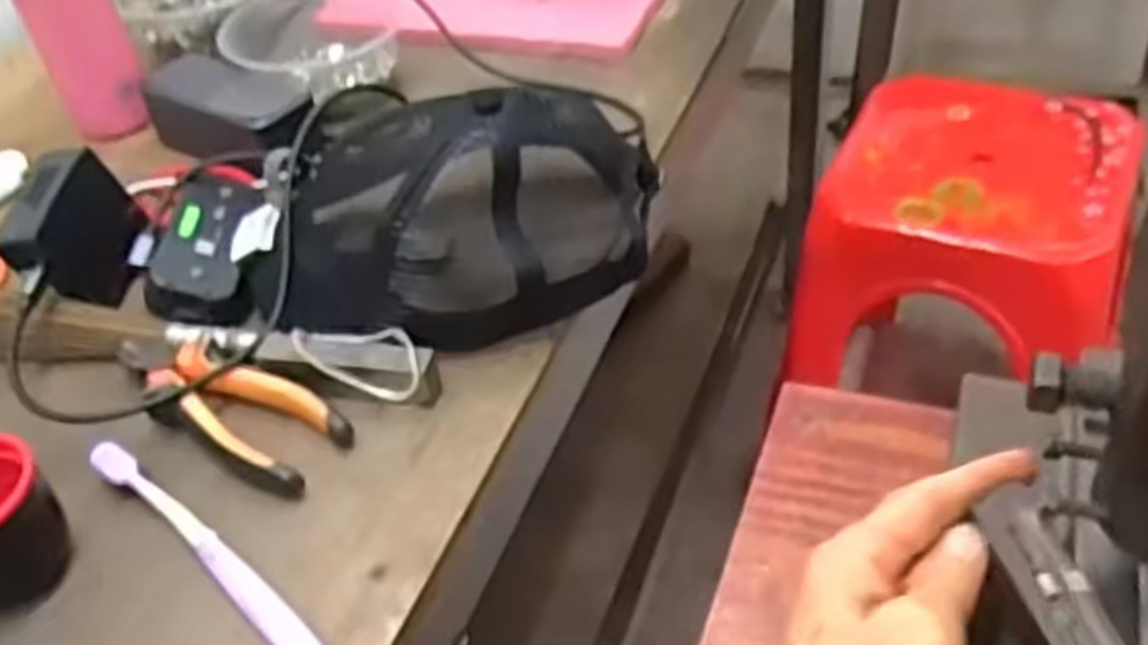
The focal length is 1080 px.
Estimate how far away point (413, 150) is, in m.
0.55
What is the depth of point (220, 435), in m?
0.56
